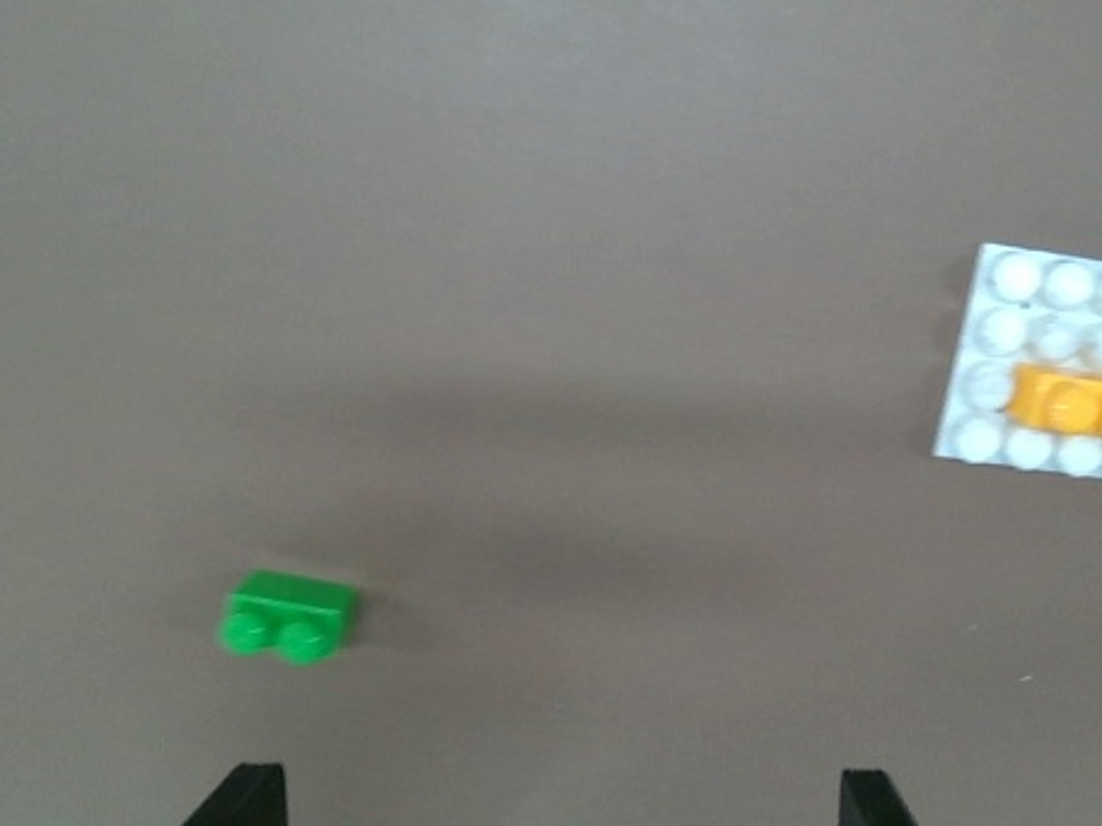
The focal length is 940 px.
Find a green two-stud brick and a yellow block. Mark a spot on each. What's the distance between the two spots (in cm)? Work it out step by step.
Green two-stud brick: at (291, 614), depth ≈ 54.0 cm
Yellow block: at (1079, 404), depth ≈ 53.3 cm
Offset across the image ≈ 46.8 cm
Depth offset = 54.0 - 53.3 = 0.7 cm
Total distance = sqrt(offset across the image^2 + depth offset^2) = sqrt(46.8^2 + 0.7^2) = 46.8 cm
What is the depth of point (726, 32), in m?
0.503
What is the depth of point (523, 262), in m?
0.531
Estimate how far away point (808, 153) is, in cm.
52.1
